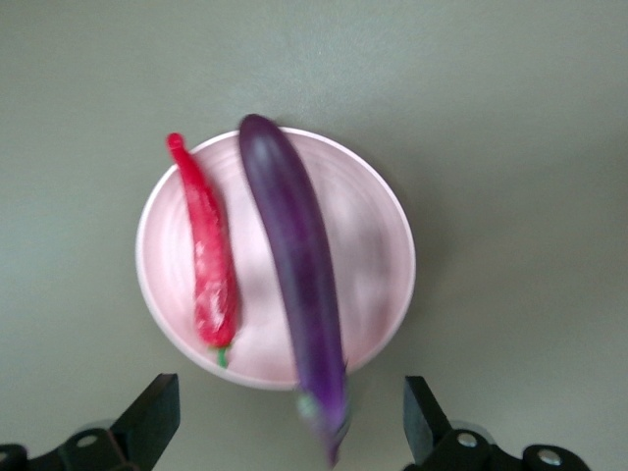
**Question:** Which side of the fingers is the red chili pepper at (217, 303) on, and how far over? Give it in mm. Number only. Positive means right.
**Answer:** -62

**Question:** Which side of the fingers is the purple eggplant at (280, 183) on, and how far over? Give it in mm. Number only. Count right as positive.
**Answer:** -10

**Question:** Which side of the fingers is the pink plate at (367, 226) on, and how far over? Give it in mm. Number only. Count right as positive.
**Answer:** +46

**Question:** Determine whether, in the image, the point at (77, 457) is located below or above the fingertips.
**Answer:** Below

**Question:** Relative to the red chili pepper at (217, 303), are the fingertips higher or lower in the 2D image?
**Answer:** Lower

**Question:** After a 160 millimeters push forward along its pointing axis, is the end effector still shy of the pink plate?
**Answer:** No

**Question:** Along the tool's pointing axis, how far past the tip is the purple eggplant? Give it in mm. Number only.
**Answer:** 57

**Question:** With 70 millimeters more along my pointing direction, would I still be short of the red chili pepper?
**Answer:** Yes

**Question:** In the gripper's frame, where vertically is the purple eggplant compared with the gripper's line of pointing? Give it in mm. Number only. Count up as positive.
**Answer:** +89

